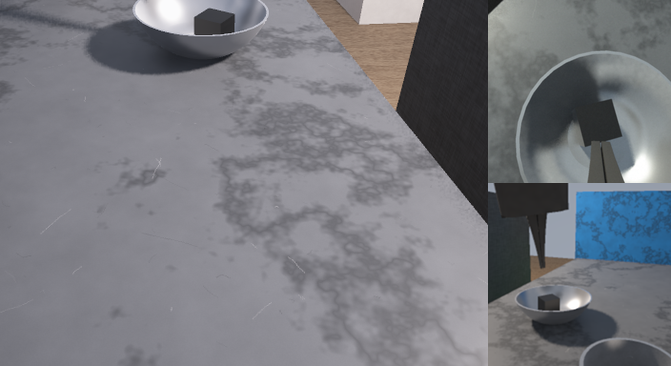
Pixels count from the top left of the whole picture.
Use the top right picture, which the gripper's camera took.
Camera-to-spot at pixel (494,17) range?
about 26 centimetres

Range to the spot at pixel (626,102)?
about 25 centimetres

From where the camera is, is the bowl near (642,119) the more distant one compared to the cube near (596,122)? Write 1 for yes and 0 for no.
1

From the camera, how far is the spot at pixel (504,152)?
about 23 centimetres

From the camera's point of view, is the spot at pixel (489,99) more than 30 centimetres away? Write 1 for yes and 0 for no.
0

How distant is the bowl near (642,119) from the cube near (596,122)?
about 7 centimetres

Compute the depth of the spot at pixel (618,77) in camera coordinates.
about 24 centimetres

What's the spatial distance between the spot at pixel (489,99) and the spot at pixel (494,17)?
about 10 centimetres

